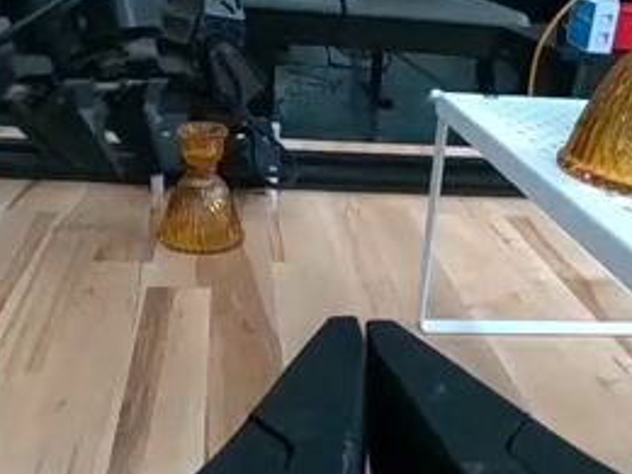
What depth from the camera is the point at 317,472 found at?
6.5cm

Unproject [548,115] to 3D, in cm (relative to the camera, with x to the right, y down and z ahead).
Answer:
(12.4, -6.5, 42.3)

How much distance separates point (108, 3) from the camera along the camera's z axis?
22.88 inches

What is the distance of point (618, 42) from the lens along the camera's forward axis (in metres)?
2.334

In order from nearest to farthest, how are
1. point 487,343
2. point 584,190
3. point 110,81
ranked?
1. point 584,190
2. point 487,343
3. point 110,81

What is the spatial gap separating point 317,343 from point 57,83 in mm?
512

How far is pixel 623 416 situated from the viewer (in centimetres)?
43.3

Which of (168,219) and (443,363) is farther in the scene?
(168,219)

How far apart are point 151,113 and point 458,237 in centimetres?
27.4

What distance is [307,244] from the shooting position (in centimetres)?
63.8

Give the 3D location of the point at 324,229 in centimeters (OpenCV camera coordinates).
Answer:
(0.7, -0.7, 67.1)

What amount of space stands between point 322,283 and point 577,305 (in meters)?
0.181

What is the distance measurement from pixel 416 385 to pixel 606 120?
0.264m

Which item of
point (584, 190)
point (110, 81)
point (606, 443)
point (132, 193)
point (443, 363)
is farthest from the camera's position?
point (132, 193)

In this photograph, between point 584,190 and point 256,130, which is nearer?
point 584,190

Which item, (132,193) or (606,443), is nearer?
(606,443)

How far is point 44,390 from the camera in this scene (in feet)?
1.375

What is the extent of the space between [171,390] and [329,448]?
37.3cm

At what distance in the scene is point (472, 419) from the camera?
0.247 ft

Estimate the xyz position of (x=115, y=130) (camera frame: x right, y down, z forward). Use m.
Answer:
(-0.159, -0.085, 0.625)

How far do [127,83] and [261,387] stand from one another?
29.3 cm

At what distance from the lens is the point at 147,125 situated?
0.629 meters

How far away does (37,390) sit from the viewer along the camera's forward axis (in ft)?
1.374
